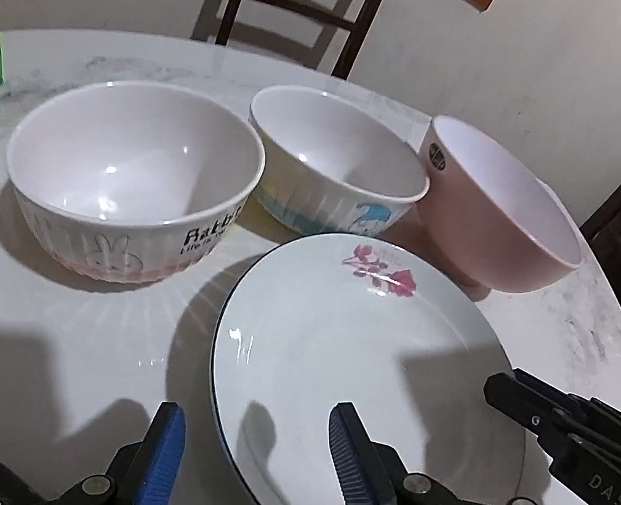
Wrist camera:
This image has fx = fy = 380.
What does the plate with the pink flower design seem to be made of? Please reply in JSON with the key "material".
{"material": "glazed ceramic"}

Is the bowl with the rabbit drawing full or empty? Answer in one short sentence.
The bowl with the rabbit drawing is empty.

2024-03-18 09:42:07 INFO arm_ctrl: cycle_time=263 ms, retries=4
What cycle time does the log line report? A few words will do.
263 ms

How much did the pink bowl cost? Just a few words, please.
Can't tell from the photo.

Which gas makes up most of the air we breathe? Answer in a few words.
Nitrogen

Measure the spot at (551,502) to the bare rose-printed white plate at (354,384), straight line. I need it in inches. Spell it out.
seven inches

